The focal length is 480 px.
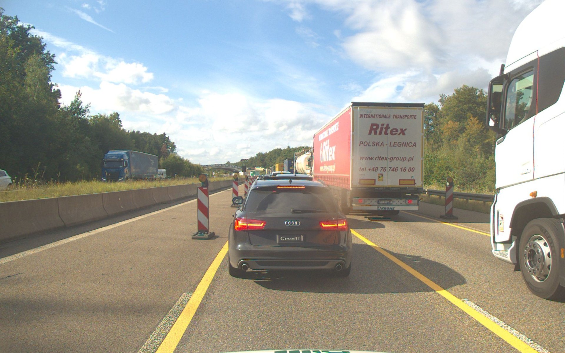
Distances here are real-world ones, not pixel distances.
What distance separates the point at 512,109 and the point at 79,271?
7.01 m

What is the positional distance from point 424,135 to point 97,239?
432 inches

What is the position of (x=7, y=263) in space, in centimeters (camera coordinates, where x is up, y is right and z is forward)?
(-145, -477, 811)

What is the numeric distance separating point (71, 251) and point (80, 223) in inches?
211

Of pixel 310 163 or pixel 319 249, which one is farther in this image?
pixel 310 163

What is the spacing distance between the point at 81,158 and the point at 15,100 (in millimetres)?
12410

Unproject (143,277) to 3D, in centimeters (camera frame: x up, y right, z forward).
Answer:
(-149, -215, 713)

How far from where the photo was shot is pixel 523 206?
6.60m

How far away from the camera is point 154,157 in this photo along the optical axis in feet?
226

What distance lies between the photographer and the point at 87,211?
50.1ft

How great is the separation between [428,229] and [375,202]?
289 centimetres

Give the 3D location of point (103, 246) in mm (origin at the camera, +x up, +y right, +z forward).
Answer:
(-1461, -3863, 9987)

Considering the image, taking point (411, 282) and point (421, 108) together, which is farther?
point (421, 108)

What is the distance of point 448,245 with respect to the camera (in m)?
10.7

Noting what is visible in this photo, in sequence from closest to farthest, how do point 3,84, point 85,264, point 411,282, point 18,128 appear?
point 411,282
point 85,264
point 3,84
point 18,128

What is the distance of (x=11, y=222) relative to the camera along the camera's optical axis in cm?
1085

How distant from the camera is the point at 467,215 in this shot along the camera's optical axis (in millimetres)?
18974

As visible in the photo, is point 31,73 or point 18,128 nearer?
point 18,128

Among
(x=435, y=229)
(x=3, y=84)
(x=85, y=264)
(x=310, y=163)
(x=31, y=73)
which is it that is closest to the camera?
(x=85, y=264)

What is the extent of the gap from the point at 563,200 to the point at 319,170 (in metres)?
21.5

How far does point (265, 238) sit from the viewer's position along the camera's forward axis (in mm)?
6354

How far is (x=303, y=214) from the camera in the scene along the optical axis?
640 centimetres

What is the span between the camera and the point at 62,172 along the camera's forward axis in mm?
62906
